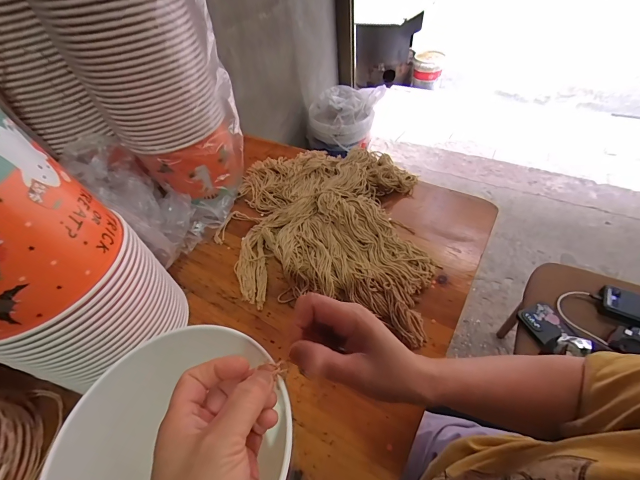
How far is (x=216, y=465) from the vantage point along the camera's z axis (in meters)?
0.15

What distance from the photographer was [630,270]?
1.15 meters

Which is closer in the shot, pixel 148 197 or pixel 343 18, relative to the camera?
pixel 148 197

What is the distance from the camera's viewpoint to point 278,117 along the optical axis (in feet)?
4.36

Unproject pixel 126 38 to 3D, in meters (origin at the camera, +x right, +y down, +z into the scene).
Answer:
(-0.232, -0.243, 0.361)

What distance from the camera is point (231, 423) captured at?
0.16 meters

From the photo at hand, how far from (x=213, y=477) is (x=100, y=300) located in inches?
8.46

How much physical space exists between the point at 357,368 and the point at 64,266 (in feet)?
0.83

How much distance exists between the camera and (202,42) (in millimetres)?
444

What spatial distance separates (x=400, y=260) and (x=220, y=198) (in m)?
0.33

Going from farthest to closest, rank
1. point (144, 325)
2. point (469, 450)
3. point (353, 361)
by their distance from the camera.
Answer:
point (469, 450)
point (144, 325)
point (353, 361)

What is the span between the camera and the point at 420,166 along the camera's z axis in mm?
1662

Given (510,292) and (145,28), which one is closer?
(145,28)

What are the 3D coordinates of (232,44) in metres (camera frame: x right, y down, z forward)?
(-0.304, -0.676, 1.040)

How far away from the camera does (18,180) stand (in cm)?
21.9

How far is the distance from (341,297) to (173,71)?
0.37 meters

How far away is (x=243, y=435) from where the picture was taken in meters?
0.16

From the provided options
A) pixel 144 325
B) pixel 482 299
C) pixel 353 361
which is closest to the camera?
pixel 353 361

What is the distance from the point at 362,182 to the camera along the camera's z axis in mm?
501

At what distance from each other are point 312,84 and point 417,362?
147.9 centimetres

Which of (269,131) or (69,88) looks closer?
(69,88)

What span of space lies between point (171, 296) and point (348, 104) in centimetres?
120.3

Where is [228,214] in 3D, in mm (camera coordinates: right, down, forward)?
(-163, -45, 533)
